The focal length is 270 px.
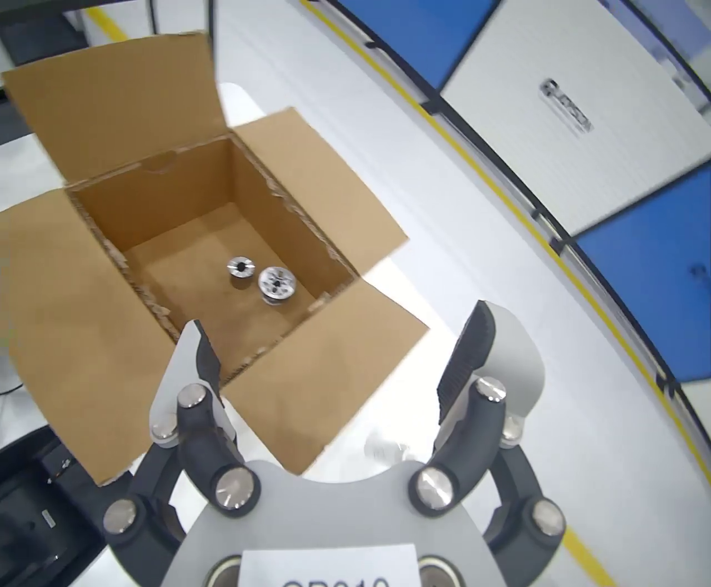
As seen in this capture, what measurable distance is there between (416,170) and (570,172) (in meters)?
1.076

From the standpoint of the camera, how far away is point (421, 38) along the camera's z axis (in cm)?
184.6

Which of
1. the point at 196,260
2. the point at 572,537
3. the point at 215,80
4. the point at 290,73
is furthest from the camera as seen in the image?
the point at 290,73

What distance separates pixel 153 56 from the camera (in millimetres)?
288

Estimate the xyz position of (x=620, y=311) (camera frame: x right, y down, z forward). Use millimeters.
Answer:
(2112, 62, 1934)

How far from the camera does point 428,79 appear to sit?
198.9cm

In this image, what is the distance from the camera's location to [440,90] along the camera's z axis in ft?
6.484

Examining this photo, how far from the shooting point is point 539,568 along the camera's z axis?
0.061 metres

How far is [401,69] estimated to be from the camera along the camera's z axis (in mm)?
2141

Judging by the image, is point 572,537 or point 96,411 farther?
point 572,537

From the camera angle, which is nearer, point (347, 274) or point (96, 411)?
point (96, 411)

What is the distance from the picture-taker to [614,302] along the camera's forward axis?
6.344 feet

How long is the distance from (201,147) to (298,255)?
0.219 m

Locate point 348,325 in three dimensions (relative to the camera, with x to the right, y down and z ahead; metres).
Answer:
(0.000, 0.030, 0.312)

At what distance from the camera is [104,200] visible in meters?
0.338

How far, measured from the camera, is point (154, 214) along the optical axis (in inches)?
16.44

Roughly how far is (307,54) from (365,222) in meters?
2.188

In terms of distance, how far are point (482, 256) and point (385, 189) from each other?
75.5cm

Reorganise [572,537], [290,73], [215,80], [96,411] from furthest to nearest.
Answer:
[290,73], [572,537], [215,80], [96,411]

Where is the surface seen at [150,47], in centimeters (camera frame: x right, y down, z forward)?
(-23.6, -30.7, 28.3)

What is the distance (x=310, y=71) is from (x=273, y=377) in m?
2.235

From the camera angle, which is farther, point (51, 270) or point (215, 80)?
point (215, 80)

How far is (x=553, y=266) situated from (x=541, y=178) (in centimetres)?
65.5
